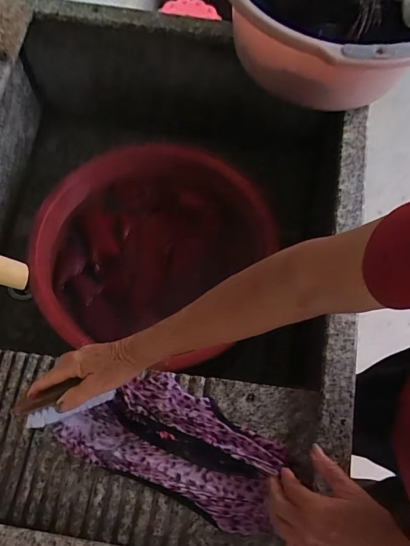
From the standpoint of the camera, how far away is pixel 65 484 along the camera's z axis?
0.43m

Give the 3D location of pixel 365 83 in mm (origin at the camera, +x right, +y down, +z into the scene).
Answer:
(191, -213, 550)

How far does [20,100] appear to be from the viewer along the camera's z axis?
75.7cm

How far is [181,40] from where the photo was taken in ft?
2.28

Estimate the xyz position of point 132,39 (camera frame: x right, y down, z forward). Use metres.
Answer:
(-0.119, -0.345, 0.704)

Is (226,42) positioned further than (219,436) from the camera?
Yes

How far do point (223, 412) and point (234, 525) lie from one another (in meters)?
0.13

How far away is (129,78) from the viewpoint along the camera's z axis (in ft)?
2.53

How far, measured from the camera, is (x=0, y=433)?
0.47 metres

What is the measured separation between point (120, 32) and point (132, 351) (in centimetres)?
53.7

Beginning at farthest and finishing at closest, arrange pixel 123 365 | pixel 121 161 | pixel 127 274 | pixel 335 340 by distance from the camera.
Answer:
pixel 121 161 → pixel 127 274 → pixel 335 340 → pixel 123 365

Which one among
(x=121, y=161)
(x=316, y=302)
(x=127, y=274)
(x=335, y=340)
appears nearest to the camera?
(x=316, y=302)

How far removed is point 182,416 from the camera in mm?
448

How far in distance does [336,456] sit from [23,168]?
729mm

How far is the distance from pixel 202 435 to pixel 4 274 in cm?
28.2

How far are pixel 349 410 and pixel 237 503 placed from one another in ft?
0.55

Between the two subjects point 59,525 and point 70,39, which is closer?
point 59,525

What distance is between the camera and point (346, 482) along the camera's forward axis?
1.125 ft

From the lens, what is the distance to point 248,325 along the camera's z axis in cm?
38.1

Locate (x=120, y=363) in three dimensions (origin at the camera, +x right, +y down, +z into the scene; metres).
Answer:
(-0.091, 0.103, 0.396)

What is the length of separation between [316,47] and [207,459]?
48.1 centimetres

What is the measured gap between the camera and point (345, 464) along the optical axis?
0.40 m
